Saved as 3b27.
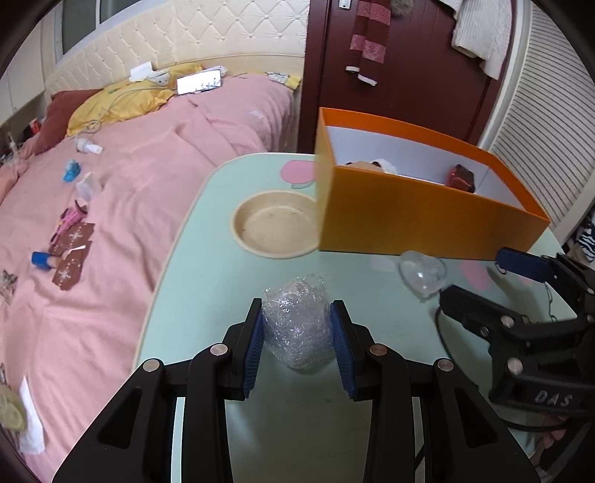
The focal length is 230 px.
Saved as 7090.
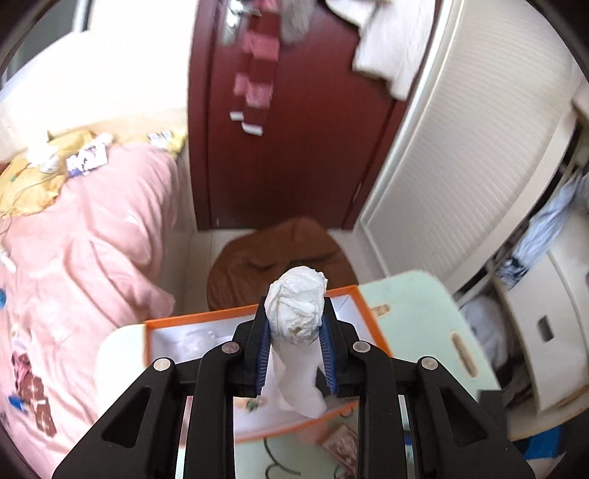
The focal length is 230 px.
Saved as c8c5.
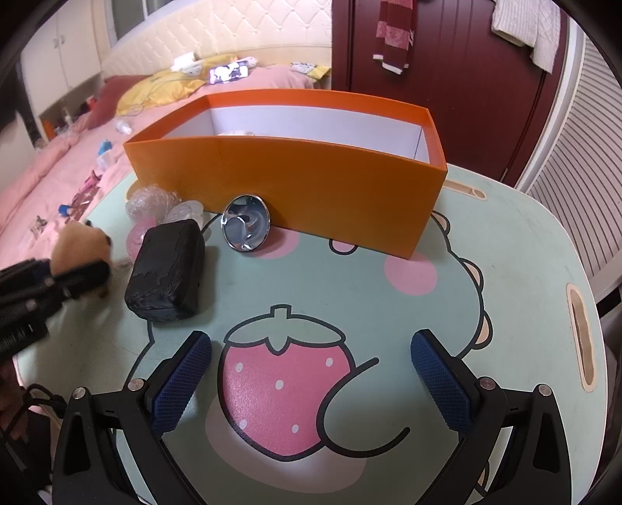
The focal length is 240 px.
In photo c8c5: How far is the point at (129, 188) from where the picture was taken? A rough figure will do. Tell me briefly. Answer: Estimated at 22 cm.
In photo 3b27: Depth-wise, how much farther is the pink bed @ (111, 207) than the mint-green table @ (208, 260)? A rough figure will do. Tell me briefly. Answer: The pink bed @ (111, 207) is farther by 9 cm.
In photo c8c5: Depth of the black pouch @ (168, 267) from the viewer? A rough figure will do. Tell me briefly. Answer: Roughly 11 cm from the viewpoint.
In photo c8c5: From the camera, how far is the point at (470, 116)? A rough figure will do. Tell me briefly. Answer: 57 cm or so.
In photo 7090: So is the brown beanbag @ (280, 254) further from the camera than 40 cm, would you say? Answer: Yes.
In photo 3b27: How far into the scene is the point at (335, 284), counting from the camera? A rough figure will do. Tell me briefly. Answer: The camera is 14 cm from the point at (335, 284).
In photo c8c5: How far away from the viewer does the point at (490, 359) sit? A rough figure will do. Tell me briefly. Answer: Approximately 10 cm.
